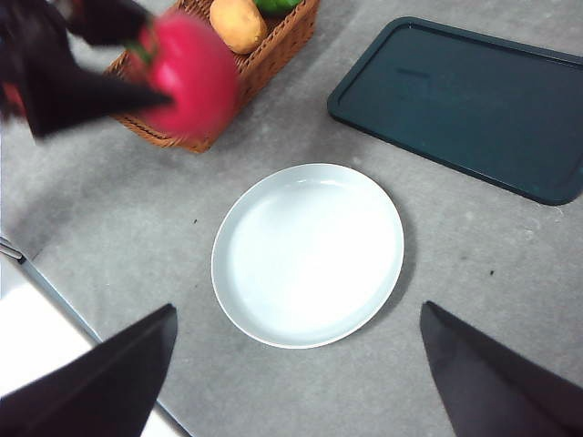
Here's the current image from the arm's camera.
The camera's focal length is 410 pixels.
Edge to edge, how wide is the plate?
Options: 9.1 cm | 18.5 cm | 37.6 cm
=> 18.5 cm
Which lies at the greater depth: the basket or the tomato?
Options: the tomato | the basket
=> the basket
